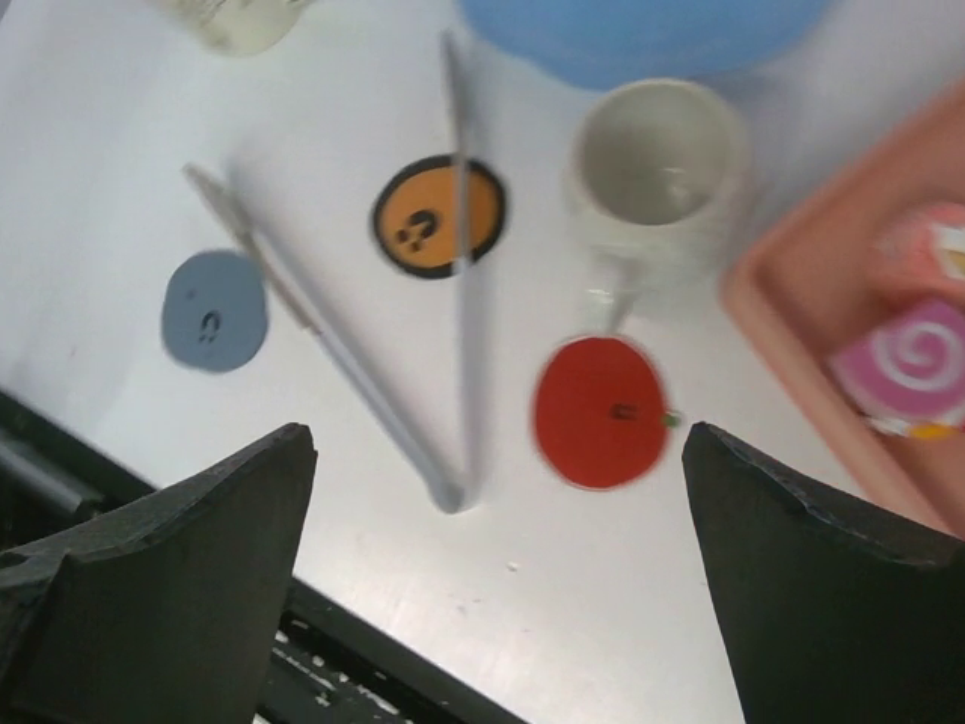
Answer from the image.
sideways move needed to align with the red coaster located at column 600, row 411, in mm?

Right 56 millimetres

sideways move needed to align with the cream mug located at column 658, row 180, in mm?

Right 82 millimetres

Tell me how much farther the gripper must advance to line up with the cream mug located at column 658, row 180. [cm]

20.8 centimetres

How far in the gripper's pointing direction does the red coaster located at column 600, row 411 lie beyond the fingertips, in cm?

12.9 centimetres

